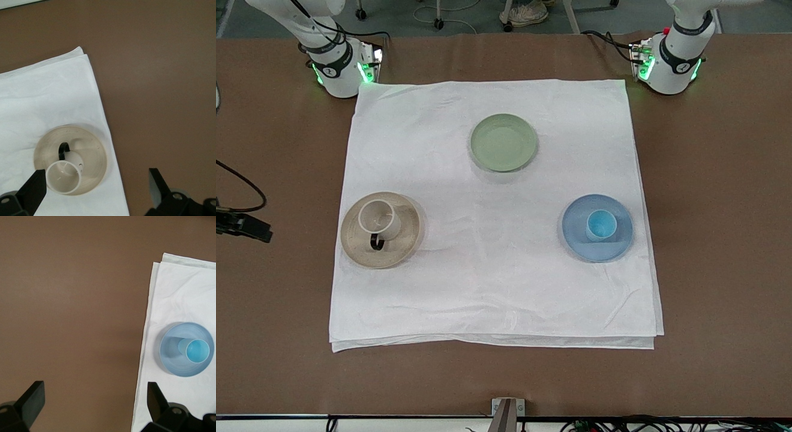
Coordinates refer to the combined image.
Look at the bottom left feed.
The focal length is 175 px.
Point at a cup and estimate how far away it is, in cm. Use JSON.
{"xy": [196, 352], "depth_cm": 57.9}
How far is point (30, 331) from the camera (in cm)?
61.0
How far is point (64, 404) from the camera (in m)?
0.639
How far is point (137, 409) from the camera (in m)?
0.649
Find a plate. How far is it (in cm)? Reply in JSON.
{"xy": [169, 353], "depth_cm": 62.3}
